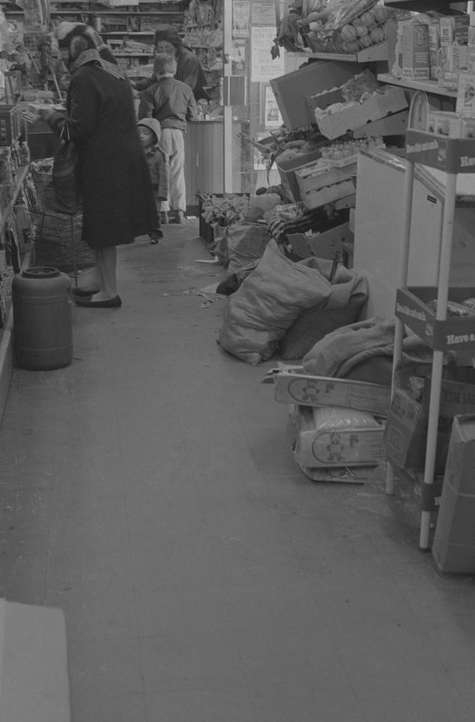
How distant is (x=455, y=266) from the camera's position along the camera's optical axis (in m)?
4.29

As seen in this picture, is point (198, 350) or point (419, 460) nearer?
point (419, 460)

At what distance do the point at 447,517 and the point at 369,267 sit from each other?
2.60m

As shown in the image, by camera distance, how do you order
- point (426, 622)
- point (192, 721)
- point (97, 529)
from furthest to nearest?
point (97, 529) → point (426, 622) → point (192, 721)

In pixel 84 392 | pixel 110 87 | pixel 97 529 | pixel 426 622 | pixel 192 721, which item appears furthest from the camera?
pixel 110 87

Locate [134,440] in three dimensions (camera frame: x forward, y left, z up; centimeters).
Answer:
(476, 50, -39)

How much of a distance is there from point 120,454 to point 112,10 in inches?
354

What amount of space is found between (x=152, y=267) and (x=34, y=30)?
3923 millimetres

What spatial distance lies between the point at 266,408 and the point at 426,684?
248cm

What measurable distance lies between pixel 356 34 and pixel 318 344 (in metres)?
2.67

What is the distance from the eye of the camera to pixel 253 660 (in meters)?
2.97

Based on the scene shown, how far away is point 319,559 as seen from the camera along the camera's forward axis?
11.8 feet

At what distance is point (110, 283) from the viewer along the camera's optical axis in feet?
23.8

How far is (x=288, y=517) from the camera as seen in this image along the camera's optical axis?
12.9ft

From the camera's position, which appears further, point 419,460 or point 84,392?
point 84,392

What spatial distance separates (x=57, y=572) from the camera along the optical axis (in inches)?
137

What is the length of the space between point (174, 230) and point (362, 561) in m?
7.44

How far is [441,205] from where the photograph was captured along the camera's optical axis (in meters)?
4.24

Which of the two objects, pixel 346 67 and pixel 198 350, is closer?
pixel 198 350

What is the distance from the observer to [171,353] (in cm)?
619

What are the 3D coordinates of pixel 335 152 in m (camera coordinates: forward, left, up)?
(6.52, -0.65, 1.39)

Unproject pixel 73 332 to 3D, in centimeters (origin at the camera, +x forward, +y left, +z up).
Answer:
(666, 112, 19)

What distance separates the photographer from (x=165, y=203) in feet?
35.3
